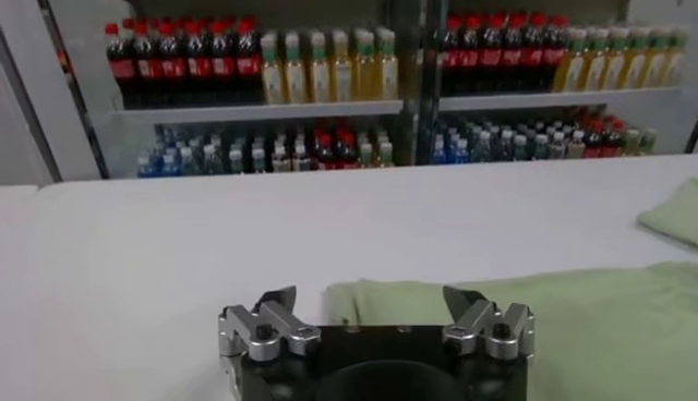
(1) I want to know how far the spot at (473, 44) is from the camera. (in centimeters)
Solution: about 112.1 centimeters
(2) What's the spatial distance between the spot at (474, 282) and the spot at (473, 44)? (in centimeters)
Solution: about 105.0 centimeters
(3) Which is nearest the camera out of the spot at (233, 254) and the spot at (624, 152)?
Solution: the spot at (233, 254)
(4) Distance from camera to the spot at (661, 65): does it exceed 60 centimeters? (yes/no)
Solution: yes
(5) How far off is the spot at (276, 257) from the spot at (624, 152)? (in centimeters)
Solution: about 149.0 centimeters
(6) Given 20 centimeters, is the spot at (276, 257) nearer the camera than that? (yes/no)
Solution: no
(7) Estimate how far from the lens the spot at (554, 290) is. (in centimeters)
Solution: about 27.8 centimeters
